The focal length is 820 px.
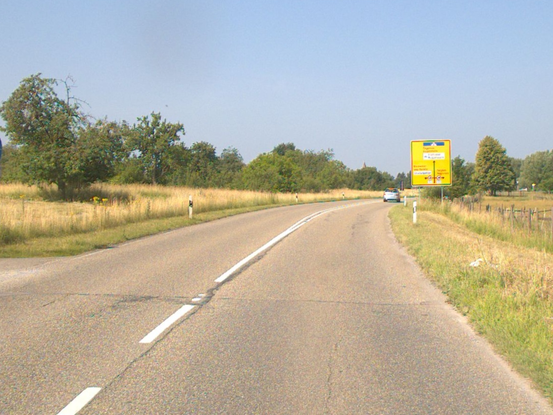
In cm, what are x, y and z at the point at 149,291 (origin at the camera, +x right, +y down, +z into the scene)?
(-192, 122, 1253)

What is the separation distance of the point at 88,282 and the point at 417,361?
737 centimetres

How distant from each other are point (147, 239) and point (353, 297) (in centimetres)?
1264

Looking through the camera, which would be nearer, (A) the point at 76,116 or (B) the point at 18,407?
(B) the point at 18,407

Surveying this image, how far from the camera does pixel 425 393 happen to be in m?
6.55

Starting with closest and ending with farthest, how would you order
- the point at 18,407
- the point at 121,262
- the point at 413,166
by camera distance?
the point at 18,407, the point at 121,262, the point at 413,166

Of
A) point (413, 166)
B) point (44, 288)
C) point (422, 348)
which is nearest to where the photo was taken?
point (422, 348)

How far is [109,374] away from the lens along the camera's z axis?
22.4 feet

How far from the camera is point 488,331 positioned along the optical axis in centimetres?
904

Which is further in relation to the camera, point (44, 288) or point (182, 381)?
point (44, 288)

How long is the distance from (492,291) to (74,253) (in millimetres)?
11218

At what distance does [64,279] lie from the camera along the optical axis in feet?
45.7

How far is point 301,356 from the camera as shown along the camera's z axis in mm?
7734

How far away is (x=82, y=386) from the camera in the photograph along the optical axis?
21.0 ft

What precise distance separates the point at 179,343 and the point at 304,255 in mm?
11712

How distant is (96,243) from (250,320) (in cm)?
1184

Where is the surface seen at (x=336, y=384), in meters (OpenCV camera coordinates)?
(0.49, 1.38, 6.66)

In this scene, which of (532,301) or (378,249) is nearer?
(532,301)

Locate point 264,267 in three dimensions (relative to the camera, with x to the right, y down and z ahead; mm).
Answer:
(-238, 1173, 16833)

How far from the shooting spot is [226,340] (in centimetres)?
852

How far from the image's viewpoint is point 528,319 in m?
8.93

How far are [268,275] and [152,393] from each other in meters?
9.11

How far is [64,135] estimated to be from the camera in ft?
170
